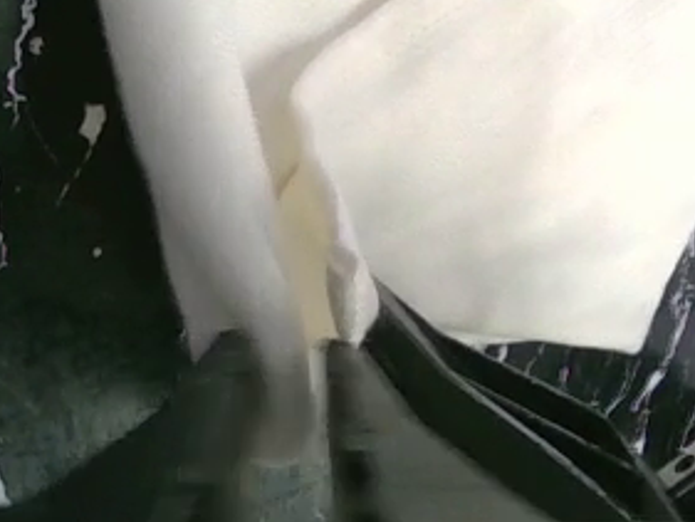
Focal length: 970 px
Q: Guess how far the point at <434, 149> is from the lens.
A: about 232 mm
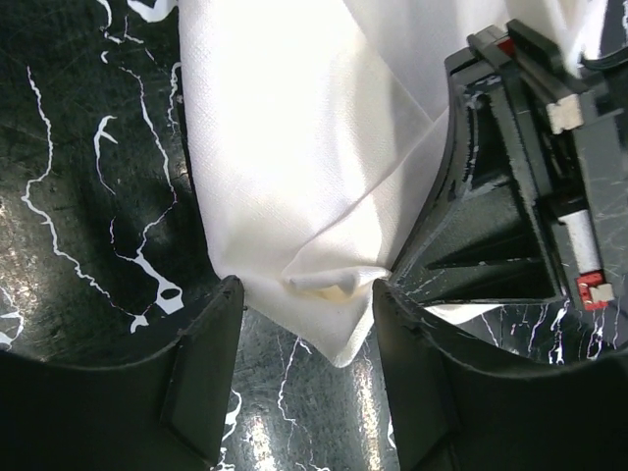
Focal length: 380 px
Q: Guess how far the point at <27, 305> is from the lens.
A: about 134 mm
